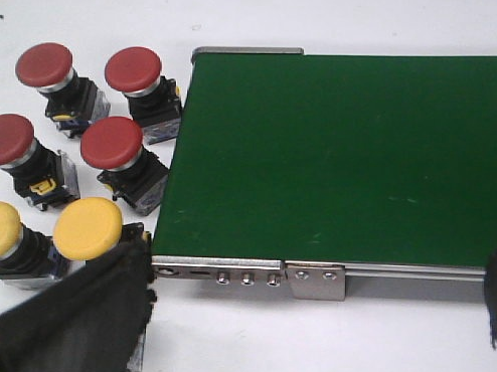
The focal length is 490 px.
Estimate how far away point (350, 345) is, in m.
0.313
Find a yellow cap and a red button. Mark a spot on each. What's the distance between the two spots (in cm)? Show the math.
Yellow cap: pixel (90, 223), depth ≈ 28.0 cm
Red button: pixel (112, 142), depth ≈ 30.6 cm
Gap in the image plane ≈ 4.7 cm
Depth gap = 30.6 - 28.0 = 2.6 cm
Total distance = √(gap in the image plane² + depth gap²) = √(4.7² + 2.6²) = 5.4 cm
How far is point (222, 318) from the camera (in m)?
0.325
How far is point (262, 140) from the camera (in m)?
0.310
